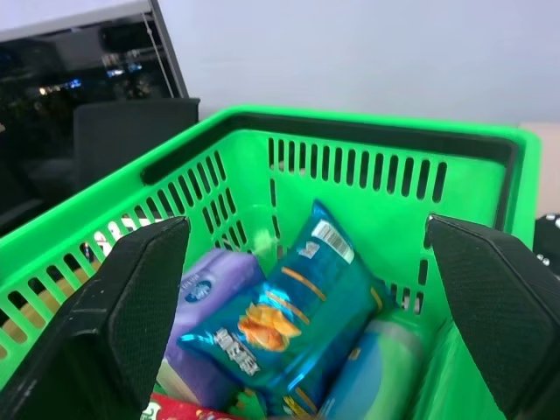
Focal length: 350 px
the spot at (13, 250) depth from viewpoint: 0.216 m.
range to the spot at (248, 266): 0.313 m.
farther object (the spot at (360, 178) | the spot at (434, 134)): The spot at (360, 178).
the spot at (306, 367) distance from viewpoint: 0.252 m.
